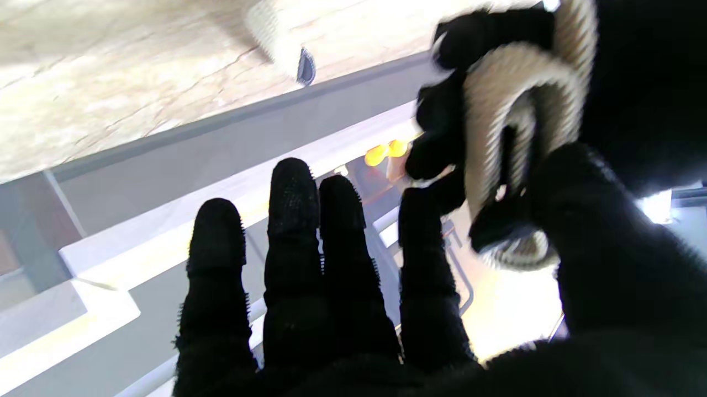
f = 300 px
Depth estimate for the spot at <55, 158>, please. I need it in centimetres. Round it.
30

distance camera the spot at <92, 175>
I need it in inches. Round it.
13

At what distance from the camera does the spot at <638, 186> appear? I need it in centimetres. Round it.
12

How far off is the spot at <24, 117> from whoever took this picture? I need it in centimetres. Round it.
21

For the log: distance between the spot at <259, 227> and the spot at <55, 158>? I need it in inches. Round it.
9

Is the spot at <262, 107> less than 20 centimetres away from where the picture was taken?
no

